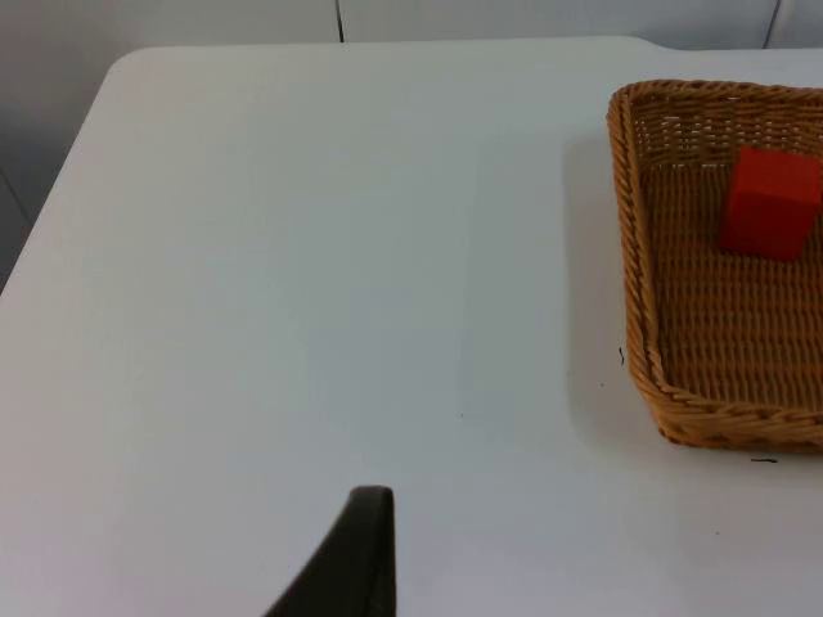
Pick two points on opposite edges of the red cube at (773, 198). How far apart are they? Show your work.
True span ≈ 6.8 cm
Edges: (762, 256), (783, 152)
Span in the image = √((783 − 762)² + (256 − 152)²) = 106 px
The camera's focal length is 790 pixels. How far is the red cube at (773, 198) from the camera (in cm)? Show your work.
Depth = focal length × true span / span in the image = 790 × 6.8 / 106 = 50.7 cm
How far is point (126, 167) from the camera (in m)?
0.641
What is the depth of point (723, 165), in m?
0.591
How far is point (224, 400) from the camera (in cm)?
48.6
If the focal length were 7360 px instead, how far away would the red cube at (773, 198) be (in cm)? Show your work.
Depth = focal length × true span / span in the image = 7360 × 6.8 / 106 = 472.2 cm
